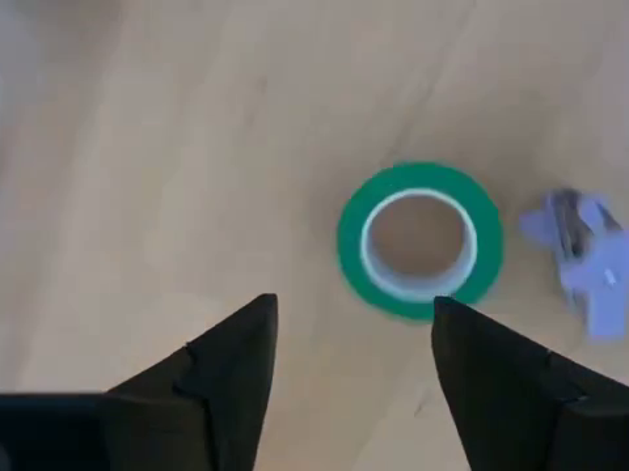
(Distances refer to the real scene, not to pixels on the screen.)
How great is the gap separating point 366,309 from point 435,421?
2.42 inches

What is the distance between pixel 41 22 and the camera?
0.195m

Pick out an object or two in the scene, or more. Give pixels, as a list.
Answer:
- small lilac staple remover [594,257]

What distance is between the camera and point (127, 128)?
0.197m

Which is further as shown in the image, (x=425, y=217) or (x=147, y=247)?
(x=147, y=247)

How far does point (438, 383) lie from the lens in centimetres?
18.8

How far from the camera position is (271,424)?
0.211 metres

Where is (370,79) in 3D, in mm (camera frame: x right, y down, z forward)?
(22, -63, 170)

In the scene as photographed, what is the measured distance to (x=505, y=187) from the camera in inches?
6.58

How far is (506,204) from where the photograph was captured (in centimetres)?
16.8

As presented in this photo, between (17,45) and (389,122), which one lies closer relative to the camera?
(389,122)

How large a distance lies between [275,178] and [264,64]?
0.156ft

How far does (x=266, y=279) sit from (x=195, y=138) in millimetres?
71

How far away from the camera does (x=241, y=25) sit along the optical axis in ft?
0.580

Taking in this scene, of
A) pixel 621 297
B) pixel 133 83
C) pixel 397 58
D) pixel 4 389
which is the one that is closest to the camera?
pixel 621 297

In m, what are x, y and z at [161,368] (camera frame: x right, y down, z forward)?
(-0.024, 0.021, 0.067)

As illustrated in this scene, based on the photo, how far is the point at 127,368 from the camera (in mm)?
223

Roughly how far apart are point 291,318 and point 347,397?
46 millimetres
